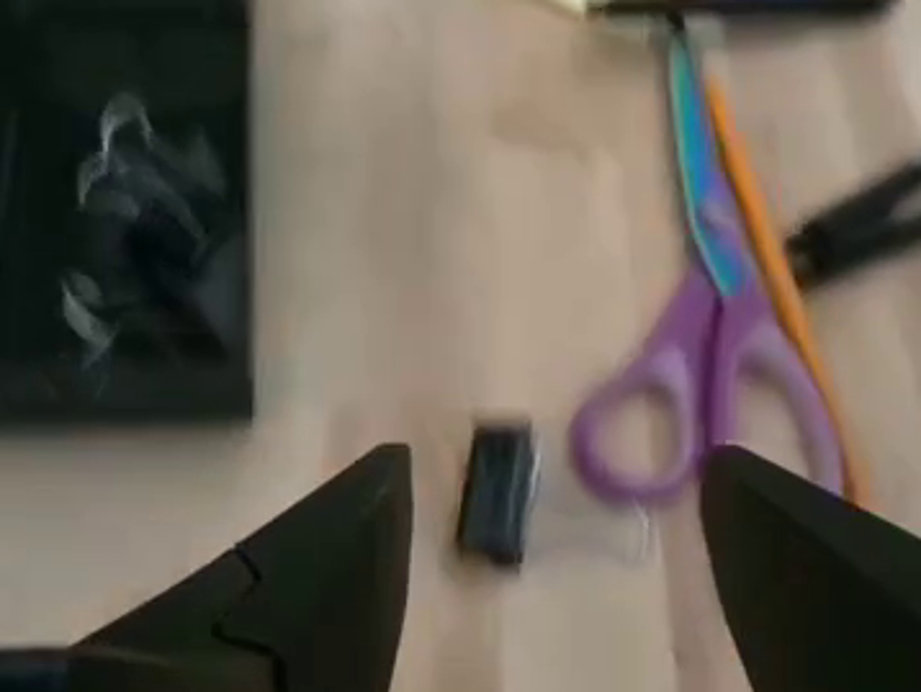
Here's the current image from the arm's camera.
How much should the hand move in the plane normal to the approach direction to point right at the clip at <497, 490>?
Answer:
0.007 m left and 0.054 m down.
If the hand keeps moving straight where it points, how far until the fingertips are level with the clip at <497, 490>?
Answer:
Approximately 0.090 m.
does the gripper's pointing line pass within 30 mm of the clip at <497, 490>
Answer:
No
